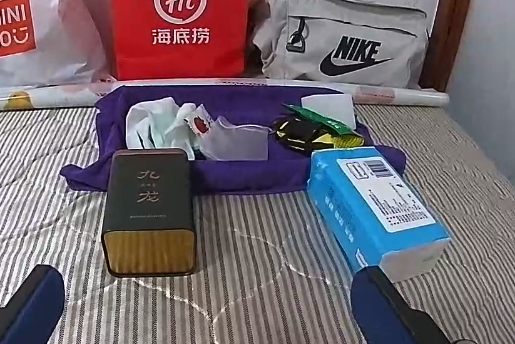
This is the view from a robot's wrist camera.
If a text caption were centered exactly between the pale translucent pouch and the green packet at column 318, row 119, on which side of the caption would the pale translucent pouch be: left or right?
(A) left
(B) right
A
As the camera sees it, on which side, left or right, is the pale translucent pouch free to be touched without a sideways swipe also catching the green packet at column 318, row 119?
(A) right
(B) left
B
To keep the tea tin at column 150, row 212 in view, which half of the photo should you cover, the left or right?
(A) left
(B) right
B
